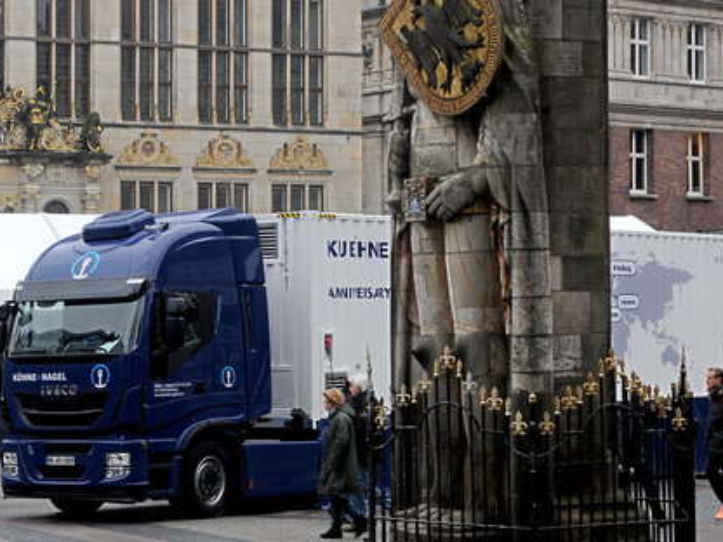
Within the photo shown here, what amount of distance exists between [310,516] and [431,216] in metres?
8.08

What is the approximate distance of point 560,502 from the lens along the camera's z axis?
15.1 m

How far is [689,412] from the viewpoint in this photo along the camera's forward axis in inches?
590

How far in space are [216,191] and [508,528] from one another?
39.1 m

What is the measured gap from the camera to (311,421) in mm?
23697

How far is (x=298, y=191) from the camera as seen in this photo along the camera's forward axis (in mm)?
54348

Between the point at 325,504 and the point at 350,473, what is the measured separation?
11.4 feet

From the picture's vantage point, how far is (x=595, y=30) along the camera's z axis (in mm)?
15609

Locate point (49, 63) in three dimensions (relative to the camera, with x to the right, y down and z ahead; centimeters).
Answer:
(-802, -535, 5126)

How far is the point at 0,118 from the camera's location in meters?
50.0

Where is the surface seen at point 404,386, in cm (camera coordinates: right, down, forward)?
(33, 91, 1577)

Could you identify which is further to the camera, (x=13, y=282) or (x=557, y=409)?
(x=13, y=282)

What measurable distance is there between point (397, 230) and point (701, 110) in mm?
51860

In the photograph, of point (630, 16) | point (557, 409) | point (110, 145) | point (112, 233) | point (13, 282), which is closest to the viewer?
point (557, 409)

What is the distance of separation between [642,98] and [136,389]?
45077 mm

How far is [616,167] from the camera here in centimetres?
6532

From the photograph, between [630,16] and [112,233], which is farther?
[630,16]

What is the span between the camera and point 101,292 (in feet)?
73.0

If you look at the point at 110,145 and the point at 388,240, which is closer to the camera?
the point at 388,240

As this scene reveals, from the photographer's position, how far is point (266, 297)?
2365 centimetres

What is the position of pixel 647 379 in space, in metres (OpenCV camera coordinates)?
(4.02, 1.53, 28.29)

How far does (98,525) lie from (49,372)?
1.79 metres

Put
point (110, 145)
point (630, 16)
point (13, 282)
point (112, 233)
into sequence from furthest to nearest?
point (630, 16) > point (110, 145) > point (13, 282) > point (112, 233)
